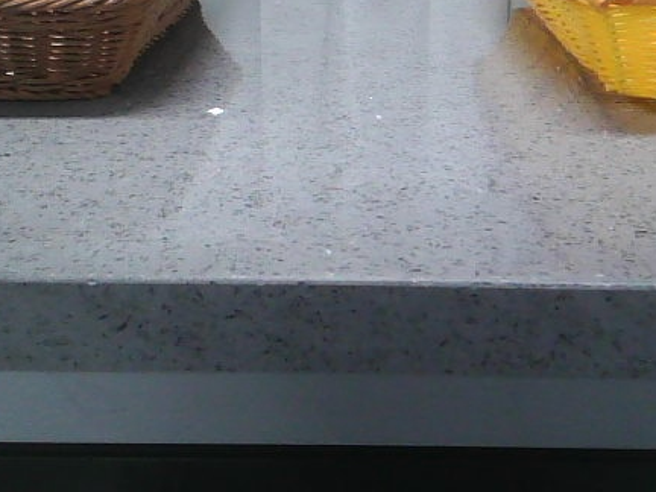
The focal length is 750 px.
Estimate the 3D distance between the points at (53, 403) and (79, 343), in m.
0.051
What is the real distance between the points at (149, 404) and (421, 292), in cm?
12.5
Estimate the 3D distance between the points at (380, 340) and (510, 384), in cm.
6.6
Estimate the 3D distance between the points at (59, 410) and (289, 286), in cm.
12.0
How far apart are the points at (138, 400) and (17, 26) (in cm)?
19.2
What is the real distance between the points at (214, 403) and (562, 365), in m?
0.134
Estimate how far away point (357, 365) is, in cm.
26.4
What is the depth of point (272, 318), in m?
0.257
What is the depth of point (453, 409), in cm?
29.5
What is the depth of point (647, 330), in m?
0.255
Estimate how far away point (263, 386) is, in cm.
29.2
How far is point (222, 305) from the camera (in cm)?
25.5
